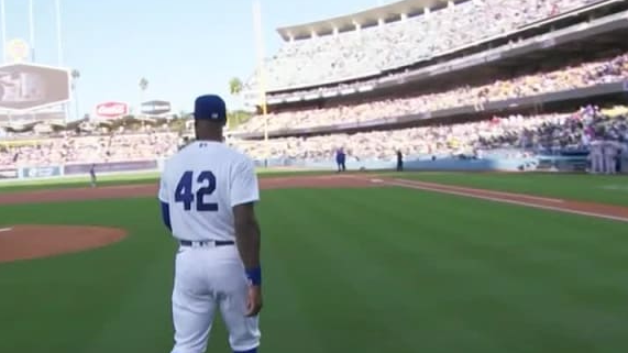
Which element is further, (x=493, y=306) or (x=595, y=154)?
(x=595, y=154)

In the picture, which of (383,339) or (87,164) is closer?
(383,339)

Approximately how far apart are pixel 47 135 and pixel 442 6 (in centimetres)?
4841

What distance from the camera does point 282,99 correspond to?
70.2 meters

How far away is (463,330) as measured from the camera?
527cm

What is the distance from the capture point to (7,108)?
58.1 meters

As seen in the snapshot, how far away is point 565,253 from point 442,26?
53.3 meters

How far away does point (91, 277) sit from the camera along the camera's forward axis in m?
7.56

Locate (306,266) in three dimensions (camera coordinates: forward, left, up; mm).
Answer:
(8167, 136, -1227)

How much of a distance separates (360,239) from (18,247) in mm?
6071

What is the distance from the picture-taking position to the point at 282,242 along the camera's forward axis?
1025cm

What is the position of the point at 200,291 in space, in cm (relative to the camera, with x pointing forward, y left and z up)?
(307, 60, -61)

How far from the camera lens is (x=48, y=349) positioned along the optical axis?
15.6ft

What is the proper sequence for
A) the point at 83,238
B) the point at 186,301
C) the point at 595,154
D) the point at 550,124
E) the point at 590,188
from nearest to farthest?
the point at 186,301 < the point at 83,238 < the point at 590,188 < the point at 595,154 < the point at 550,124

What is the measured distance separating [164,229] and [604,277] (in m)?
8.08

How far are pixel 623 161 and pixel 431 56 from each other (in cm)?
3031

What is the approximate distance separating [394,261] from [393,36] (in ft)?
196

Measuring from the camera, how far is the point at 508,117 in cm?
4618

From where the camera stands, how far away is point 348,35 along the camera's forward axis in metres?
72.3

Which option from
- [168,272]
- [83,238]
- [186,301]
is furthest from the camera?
[83,238]

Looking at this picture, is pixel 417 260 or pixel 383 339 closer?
pixel 383 339

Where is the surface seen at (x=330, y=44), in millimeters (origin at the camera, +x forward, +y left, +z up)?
(72735, -1799, 16270)

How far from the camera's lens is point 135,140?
2778 inches
